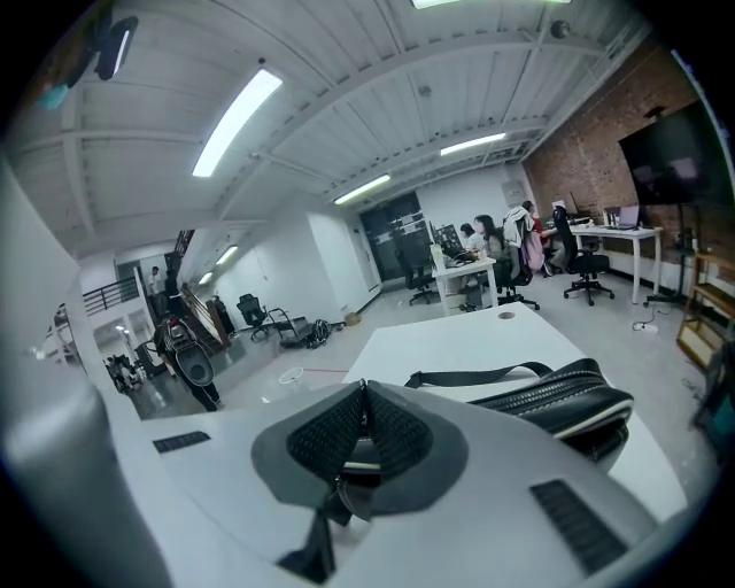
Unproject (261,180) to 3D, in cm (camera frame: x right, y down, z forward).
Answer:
(-164.6, -183.8, 216.6)

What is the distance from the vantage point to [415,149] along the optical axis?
2.563m

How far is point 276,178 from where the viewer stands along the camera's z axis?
7.502 feet

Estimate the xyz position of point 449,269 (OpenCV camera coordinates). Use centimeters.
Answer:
(80.5, -28.0, 157.5)

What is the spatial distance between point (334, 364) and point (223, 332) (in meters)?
3.474

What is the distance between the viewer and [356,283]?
4.112 metres

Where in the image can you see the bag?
(563, 408)

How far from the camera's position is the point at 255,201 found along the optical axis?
265.1 centimetres

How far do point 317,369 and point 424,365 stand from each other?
2.042 m

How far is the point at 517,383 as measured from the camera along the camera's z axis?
250 mm

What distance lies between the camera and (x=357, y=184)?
3.193 metres

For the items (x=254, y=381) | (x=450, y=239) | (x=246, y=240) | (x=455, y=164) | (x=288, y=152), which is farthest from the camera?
(x=246, y=240)

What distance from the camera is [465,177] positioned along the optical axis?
3.398 meters

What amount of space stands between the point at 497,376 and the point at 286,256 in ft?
12.844

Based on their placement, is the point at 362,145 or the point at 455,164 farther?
the point at 455,164

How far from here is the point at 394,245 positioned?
4629mm

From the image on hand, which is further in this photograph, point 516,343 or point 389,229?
point 389,229

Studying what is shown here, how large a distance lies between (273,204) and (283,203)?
192mm
